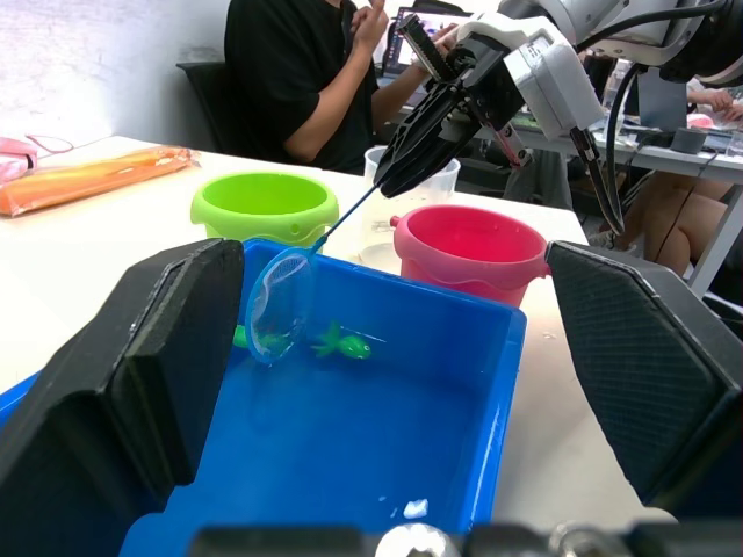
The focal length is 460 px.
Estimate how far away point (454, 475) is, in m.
0.253
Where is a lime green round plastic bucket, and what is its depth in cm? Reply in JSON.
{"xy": [264, 217], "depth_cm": 31.7}
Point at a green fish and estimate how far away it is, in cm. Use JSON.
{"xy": [352, 345], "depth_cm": 32.3}
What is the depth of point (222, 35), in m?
1.064
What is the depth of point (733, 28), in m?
0.293
